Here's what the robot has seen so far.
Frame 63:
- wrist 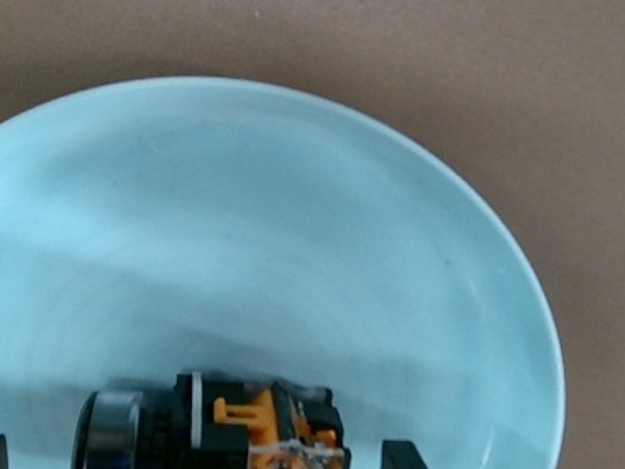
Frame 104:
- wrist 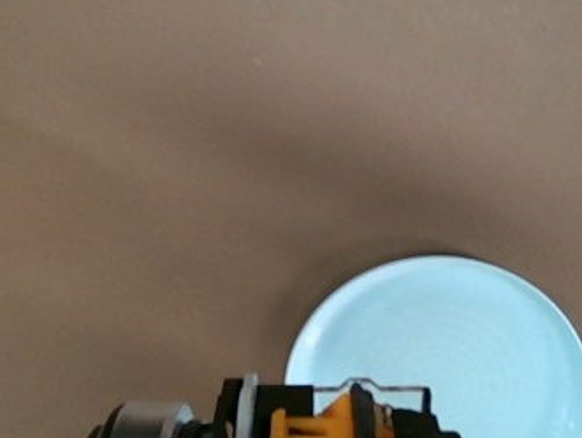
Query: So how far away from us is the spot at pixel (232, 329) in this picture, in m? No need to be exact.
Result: 0.43 m from the camera.
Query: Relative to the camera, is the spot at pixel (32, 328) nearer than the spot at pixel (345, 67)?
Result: No
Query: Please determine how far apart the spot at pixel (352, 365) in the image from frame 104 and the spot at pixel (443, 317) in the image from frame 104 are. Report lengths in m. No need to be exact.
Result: About 0.06 m, straight-line.
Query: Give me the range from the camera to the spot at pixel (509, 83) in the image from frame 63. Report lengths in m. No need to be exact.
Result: Estimated at 0.16 m.
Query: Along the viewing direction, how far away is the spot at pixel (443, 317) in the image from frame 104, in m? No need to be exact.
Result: The spot at pixel (443, 317) in the image from frame 104 sits about 0.41 m away.
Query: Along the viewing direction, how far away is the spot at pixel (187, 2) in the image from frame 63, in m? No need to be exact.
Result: About 0.15 m from the camera.
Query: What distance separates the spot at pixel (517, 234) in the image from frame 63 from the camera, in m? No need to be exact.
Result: 0.17 m, roughly.
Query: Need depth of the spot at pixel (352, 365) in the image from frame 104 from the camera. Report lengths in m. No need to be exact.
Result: The spot at pixel (352, 365) in the image from frame 104 sits about 0.42 m away.
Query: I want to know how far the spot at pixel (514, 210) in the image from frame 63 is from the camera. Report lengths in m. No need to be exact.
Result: I'd say 0.17 m.
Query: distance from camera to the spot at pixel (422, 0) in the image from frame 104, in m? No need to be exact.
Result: Roughly 0.37 m from the viewpoint.
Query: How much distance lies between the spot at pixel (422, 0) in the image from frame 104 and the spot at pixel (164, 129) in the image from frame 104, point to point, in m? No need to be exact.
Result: approx 0.17 m
